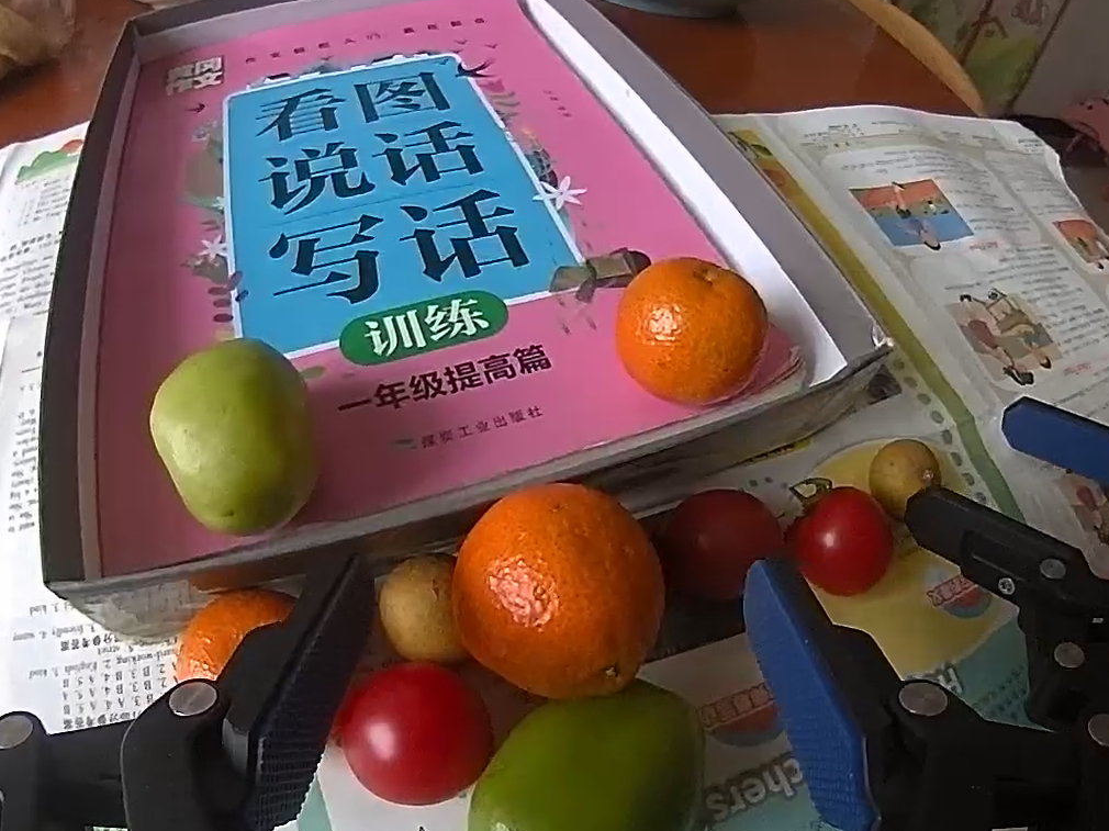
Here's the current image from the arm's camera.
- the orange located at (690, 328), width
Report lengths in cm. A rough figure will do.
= 4
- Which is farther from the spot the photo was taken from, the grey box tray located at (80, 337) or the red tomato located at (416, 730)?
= grey box tray
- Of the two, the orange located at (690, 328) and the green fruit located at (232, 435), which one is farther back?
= orange
